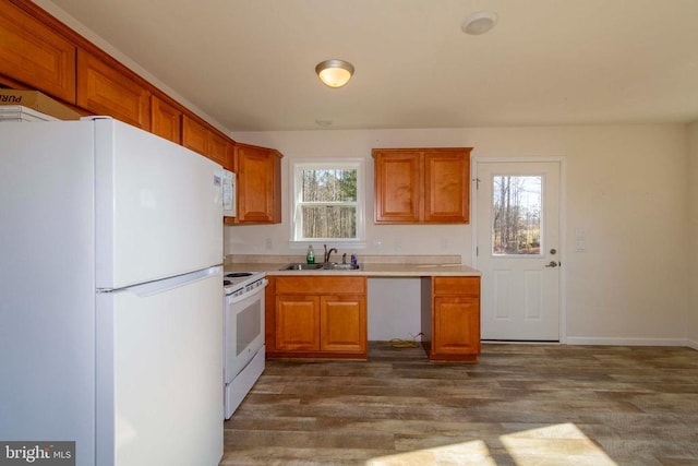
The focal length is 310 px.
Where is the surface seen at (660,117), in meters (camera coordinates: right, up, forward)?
(3.22, 1.19, 3.22)

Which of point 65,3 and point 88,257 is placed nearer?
point 88,257

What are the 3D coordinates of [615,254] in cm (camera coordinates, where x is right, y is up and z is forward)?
(297, -24, 347)

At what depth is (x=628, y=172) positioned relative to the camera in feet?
11.3

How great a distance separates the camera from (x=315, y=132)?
365 centimetres

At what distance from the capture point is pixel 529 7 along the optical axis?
1620 millimetres

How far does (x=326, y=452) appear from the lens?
1.82 metres

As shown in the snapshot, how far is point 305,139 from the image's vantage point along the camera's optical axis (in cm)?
366

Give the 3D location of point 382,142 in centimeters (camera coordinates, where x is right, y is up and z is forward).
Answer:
(39, 105, 362)

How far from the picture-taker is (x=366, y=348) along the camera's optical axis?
3.10 meters

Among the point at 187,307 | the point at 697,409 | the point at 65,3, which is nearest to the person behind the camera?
the point at 187,307

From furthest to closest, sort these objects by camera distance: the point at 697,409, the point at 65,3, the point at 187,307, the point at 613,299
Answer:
the point at 613,299, the point at 697,409, the point at 65,3, the point at 187,307

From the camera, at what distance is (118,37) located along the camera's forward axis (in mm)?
1882

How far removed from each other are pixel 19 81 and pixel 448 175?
10.3 feet

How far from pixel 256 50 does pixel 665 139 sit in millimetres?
4301

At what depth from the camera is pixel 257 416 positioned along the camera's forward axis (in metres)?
2.16

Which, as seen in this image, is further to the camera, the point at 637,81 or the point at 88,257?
the point at 637,81

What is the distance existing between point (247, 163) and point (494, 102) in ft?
8.11

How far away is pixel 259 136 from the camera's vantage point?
3713 mm

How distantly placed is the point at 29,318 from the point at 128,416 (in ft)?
1.39

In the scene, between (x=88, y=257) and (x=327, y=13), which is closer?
(x=88, y=257)

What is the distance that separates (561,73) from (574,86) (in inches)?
13.3

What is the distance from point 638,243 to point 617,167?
876 millimetres
